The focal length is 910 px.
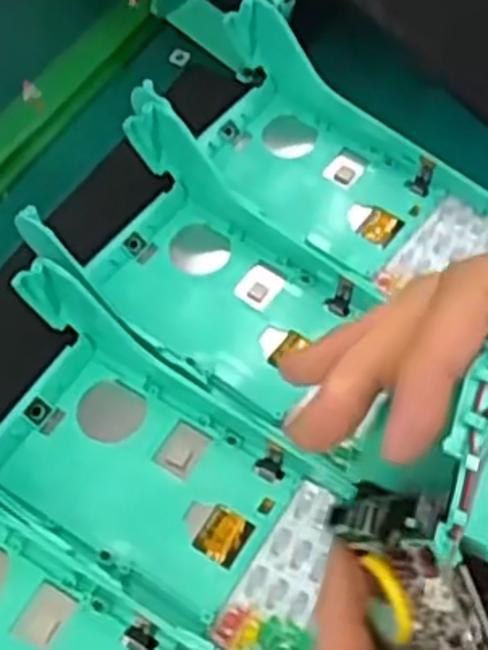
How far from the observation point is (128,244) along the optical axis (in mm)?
410

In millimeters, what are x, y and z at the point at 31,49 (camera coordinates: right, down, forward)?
(-241, -313, 1024)

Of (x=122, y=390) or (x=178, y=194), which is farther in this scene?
(x=178, y=194)

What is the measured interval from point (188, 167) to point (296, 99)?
7.5cm

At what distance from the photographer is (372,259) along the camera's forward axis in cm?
39.7

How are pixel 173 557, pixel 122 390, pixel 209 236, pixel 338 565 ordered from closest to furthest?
pixel 338 565 < pixel 173 557 < pixel 122 390 < pixel 209 236

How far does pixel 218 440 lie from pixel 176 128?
13.2 cm

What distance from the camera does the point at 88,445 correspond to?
36.9cm

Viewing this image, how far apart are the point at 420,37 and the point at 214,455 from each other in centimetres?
20.5

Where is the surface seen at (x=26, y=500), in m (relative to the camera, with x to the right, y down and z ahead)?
(-0.081, 0.065, 0.355)

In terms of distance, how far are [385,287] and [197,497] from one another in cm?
11.8

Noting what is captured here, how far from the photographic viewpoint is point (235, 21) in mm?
424

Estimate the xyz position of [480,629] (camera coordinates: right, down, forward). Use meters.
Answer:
(0.054, 0.069, 0.211)

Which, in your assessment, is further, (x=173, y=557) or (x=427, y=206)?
(x=427, y=206)

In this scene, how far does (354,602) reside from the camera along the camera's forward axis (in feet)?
0.814

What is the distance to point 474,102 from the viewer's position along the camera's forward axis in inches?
15.59

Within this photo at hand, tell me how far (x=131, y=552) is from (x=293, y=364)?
0.096 meters

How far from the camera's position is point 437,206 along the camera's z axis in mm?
410

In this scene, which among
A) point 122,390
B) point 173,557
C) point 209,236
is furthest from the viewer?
point 209,236

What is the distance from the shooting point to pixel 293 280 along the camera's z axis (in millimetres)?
396

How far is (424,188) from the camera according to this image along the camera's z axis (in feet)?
1.372

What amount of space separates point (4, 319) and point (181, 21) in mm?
190

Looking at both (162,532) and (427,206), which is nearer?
(162,532)
